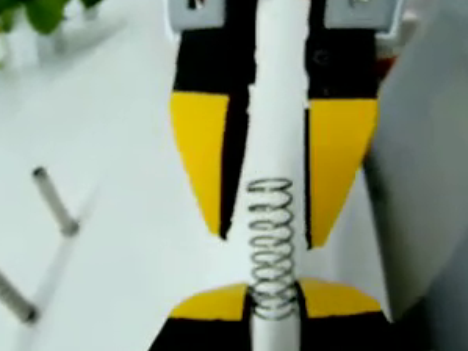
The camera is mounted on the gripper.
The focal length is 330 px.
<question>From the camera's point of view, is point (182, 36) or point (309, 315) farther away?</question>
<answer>Point (182, 36) is the farther one.</answer>
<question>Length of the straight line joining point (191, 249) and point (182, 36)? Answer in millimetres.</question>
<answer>About 148 mm, straight-line.</answer>
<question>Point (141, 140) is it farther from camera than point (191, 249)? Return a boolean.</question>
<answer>True</answer>
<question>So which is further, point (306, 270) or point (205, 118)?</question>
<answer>Probably point (306, 270).</answer>
